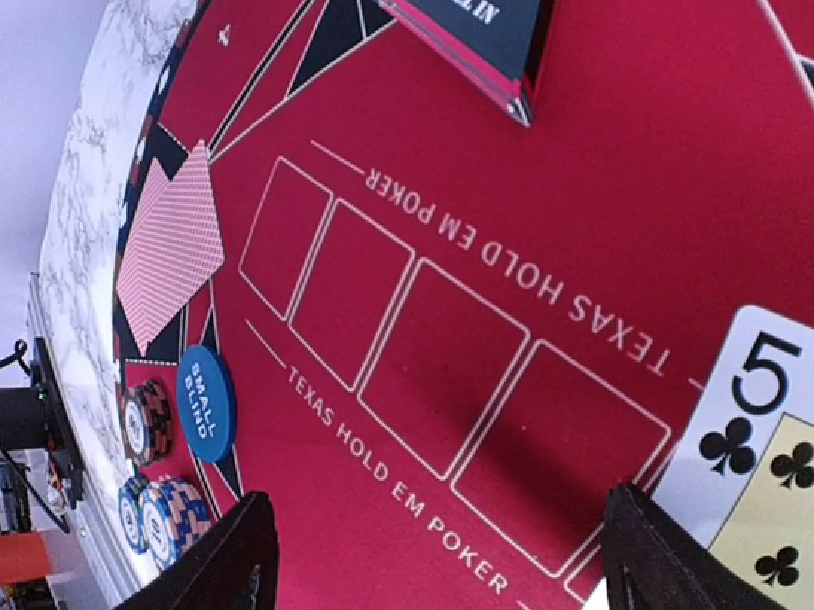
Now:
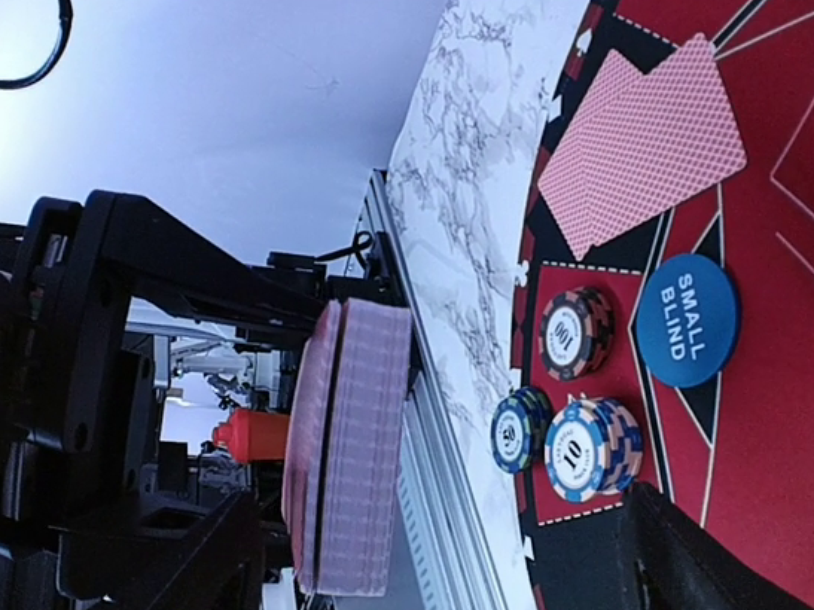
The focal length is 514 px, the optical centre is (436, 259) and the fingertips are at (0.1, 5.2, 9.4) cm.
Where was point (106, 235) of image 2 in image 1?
out of view
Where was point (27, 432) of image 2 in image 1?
out of view
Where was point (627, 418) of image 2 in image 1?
[189, 493]
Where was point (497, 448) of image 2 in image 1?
[127, 533]
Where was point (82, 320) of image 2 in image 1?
out of view
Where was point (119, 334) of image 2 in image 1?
out of view
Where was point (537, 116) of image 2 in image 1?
[116, 222]
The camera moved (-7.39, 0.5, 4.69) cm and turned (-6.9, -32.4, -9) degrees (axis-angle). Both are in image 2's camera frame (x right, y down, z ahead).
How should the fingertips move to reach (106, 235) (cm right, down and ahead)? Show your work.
In image 1: out of view, so can't triangulate
Estimated depth ≈ 11.4 cm
Right of the camera ≈ -8.5 cm
Down from the camera ≈ -0.6 cm
Offset = (right, down, depth) − fingertips = (-8.5, -0.6, 11.4) − (0.1, 5.2, 9.4) = (-8.6, -5.8, 2.0) cm
Is that point where the fingertips would close? no
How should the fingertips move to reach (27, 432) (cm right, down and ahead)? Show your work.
In image 1: out of view, so can't triangulate
Estimated depth ≈ 9.5 cm
Right of the camera ≈ -10.2 cm
Down from the camera ≈ 4.3 cm
Offset = (right, down, depth) − fingertips = (-10.2, 4.3, 9.5) − (0.1, 5.2, 9.4) = (-10.3, -0.9, 0.1) cm
Is that point where the fingertips would close? no
